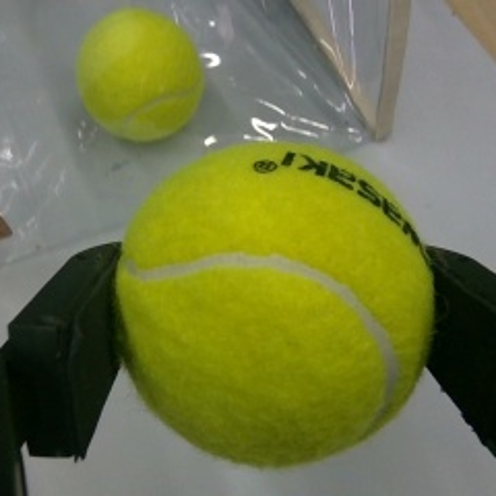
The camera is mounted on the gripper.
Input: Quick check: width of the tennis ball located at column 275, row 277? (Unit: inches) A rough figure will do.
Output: 2
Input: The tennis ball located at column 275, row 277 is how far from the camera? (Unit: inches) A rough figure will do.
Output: 3
